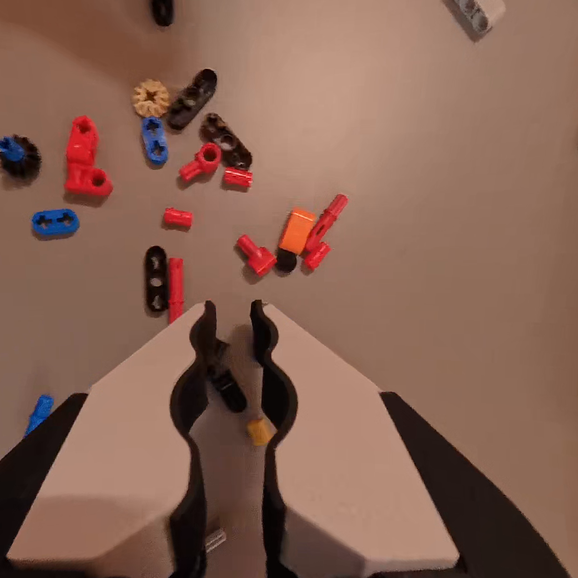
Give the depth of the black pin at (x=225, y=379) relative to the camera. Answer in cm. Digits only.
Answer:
15.7
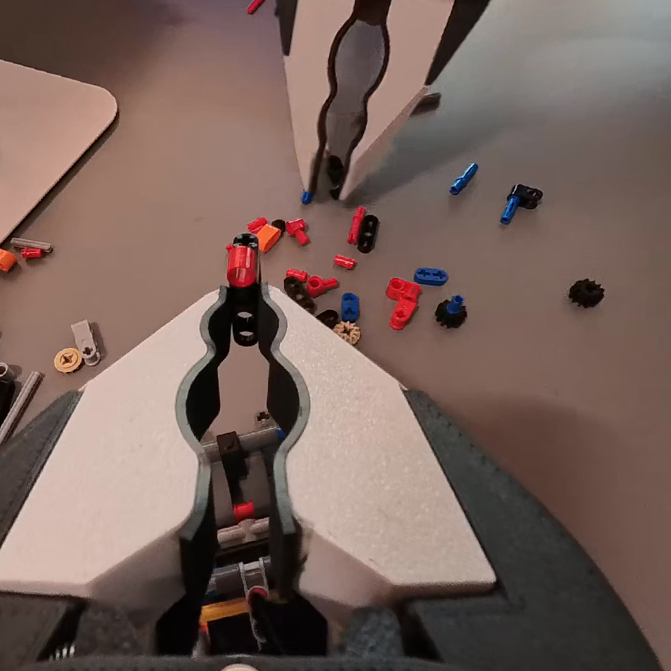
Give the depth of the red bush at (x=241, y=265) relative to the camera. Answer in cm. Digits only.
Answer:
13.0
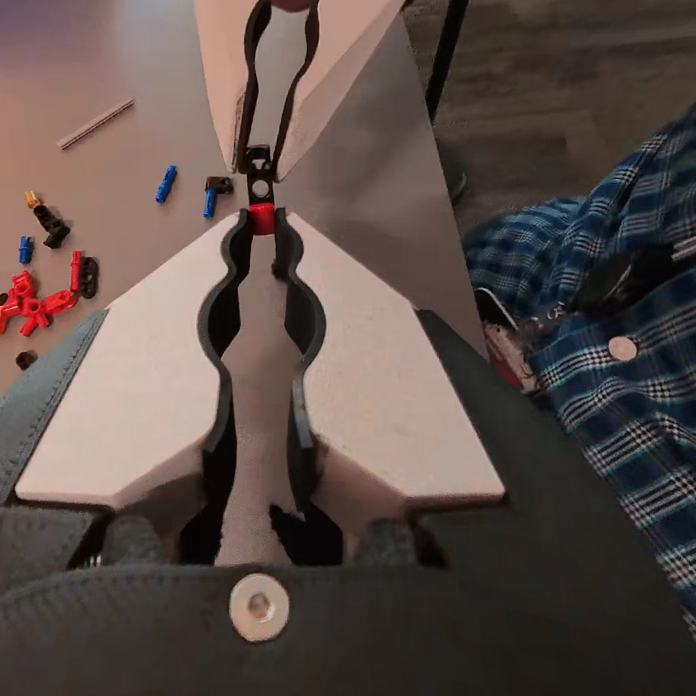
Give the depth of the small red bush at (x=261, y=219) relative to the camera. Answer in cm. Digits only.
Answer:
13.9
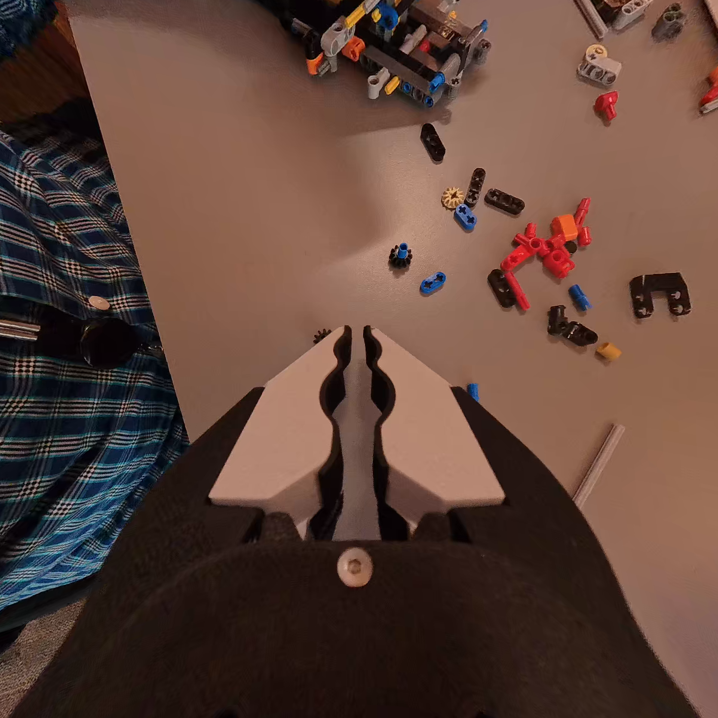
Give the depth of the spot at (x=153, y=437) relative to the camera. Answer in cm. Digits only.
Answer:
23.6
